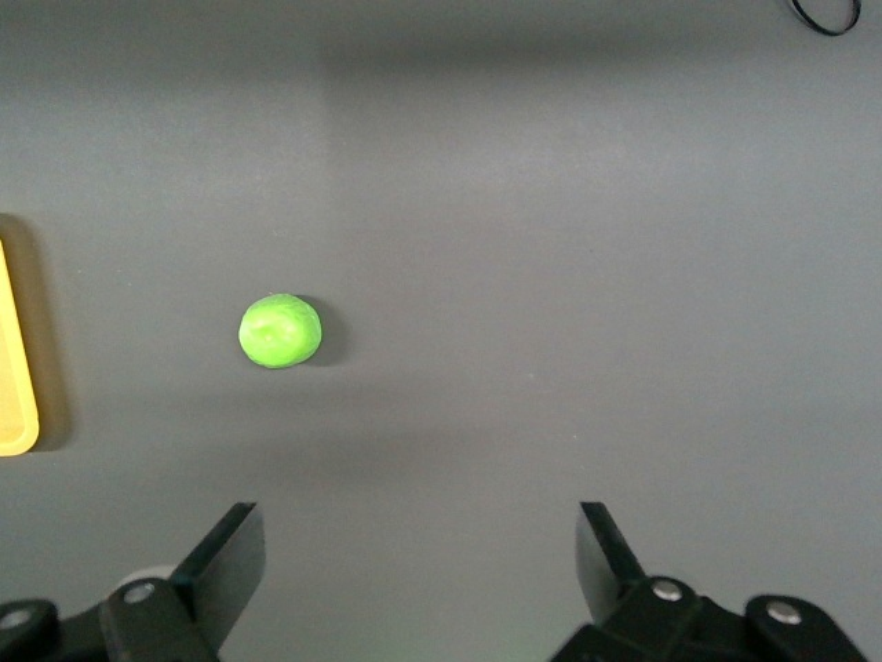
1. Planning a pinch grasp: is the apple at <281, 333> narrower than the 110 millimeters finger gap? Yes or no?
Yes
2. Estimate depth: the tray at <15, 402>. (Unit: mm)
Around 591 millimeters.
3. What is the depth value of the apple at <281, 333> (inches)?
That's 20.1 inches.
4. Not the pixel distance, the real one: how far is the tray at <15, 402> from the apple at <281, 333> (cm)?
Around 34.3 centimeters, point to point.
